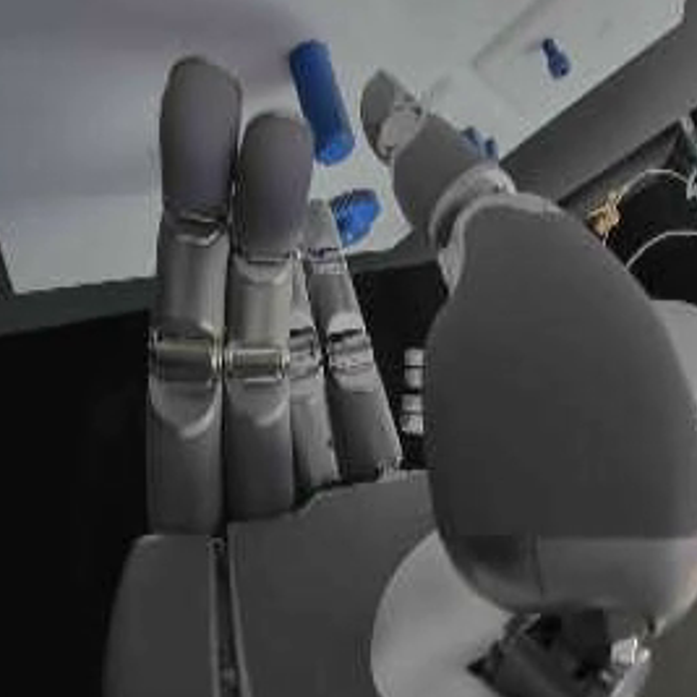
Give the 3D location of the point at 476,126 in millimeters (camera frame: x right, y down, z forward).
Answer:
(94, -132, 227)

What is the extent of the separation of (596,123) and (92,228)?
49.3cm

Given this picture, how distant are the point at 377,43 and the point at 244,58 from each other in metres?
0.06

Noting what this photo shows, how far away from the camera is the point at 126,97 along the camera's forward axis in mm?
104

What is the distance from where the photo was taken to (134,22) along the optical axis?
0.08 m

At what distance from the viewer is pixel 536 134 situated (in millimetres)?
291

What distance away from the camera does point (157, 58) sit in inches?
3.82

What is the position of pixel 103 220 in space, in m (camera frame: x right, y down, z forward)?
(-0.134, -0.049, 0.162)

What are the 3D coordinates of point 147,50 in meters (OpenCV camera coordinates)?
(-0.072, -0.076, 0.092)

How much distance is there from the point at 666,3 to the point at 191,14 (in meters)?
0.31

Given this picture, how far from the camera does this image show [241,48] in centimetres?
10.9

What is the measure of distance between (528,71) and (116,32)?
22.7 cm

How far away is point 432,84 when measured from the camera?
170 mm

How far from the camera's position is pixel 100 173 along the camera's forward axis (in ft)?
0.43

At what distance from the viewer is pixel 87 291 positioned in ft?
0.76

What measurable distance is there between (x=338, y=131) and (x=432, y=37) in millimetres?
80

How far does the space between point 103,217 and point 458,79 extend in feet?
0.69

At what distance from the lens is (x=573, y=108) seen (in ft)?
0.86
